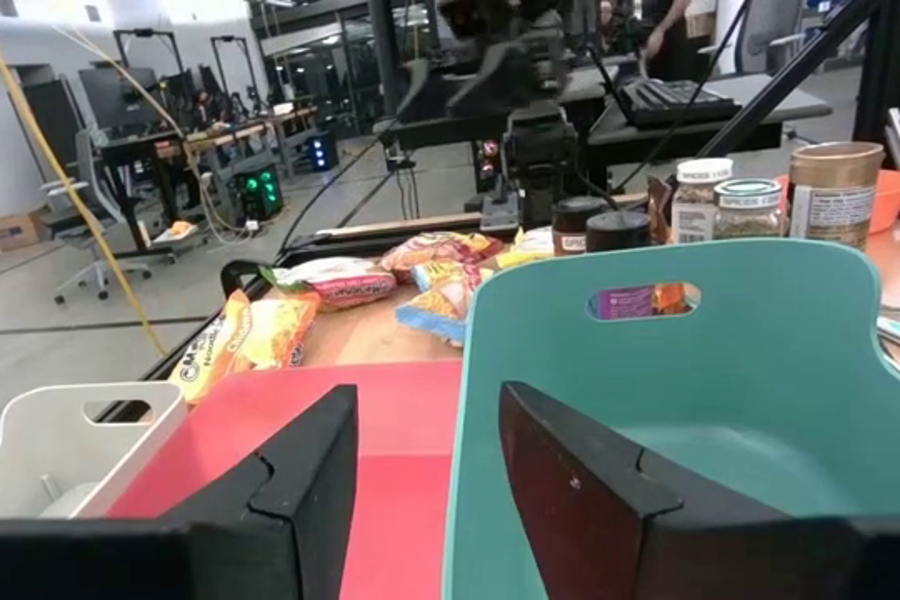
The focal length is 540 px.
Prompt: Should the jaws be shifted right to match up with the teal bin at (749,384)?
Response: yes

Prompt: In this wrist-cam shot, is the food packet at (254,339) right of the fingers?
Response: no

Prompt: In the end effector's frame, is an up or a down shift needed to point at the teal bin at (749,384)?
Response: down

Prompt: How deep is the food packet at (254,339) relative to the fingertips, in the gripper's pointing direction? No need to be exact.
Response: 352 mm

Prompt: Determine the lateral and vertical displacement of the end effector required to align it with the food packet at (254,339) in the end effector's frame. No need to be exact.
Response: left 120 mm; down 140 mm

